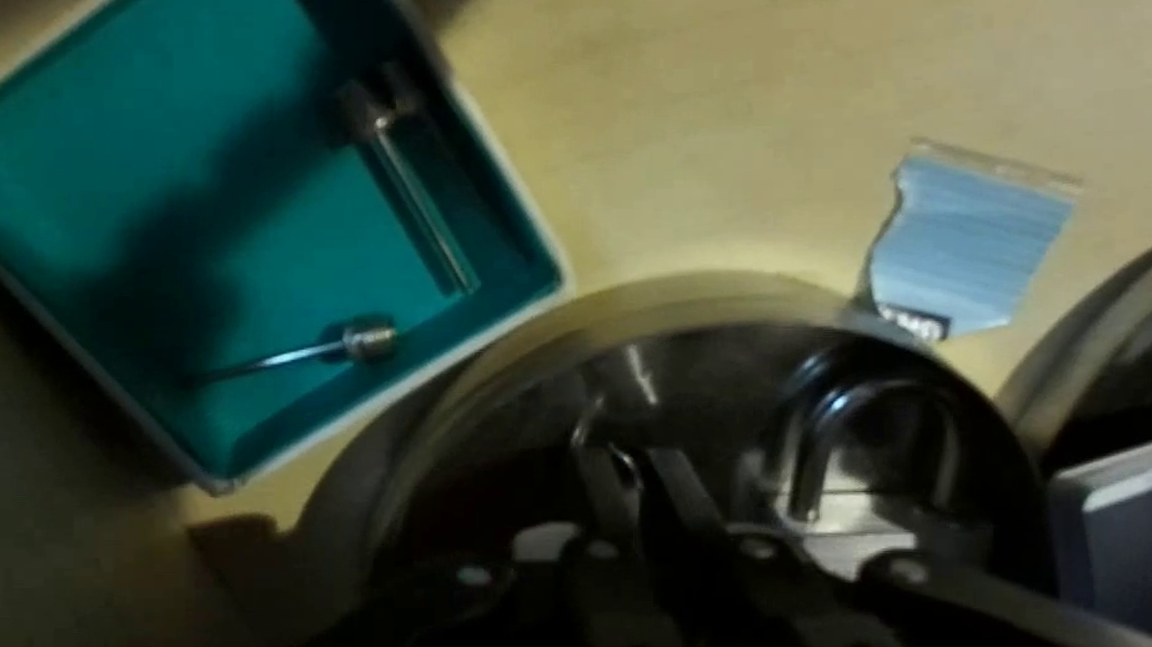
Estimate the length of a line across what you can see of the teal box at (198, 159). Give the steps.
Physical size ≈ 7.2 cm
Edges: (103, 5), (355, 414)
Size in pixels = sqrt((355 - 103)^2 + (414 - 5)^2) = 480 px
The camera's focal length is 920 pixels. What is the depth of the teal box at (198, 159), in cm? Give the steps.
Distance = focal length * physical size / size in pixels = 920 * 7.2 / 480 = 13.8 cm
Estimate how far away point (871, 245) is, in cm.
15.8
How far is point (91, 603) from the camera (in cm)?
14.0
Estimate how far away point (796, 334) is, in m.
0.156
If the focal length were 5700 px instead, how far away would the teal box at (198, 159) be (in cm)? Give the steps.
Distance = focal length * physical size / size in pixels = 5700 * 7.2 / 480 = 85.5 cm
